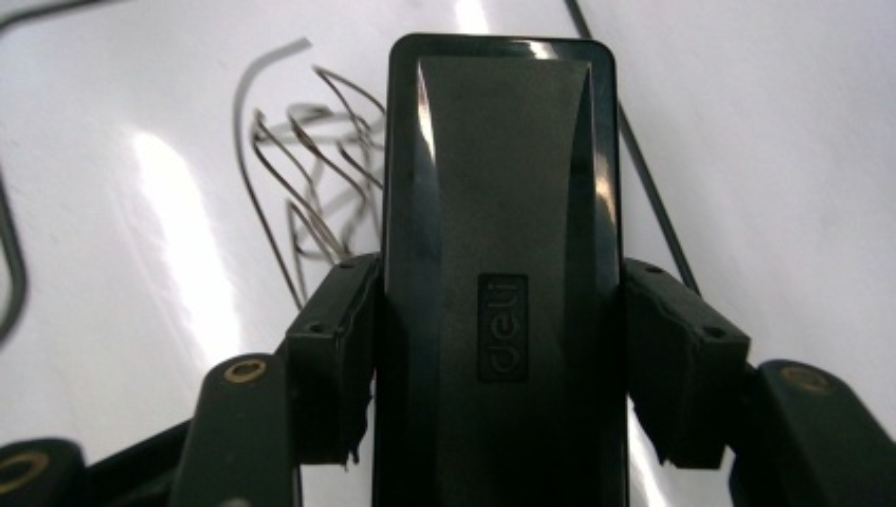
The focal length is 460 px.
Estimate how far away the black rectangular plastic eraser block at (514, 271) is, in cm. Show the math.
Actual size ~ 4.1 cm
Opposite edges: (385, 271), (618, 271)
Size in the image = 618 - 385 = 233 px
Distance from the camera = focal length * actual size / size in the image = 460 * 4.1 / 233 = 8.1 cm
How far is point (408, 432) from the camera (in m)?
0.077
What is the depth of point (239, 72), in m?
0.123
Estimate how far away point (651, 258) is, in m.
0.128
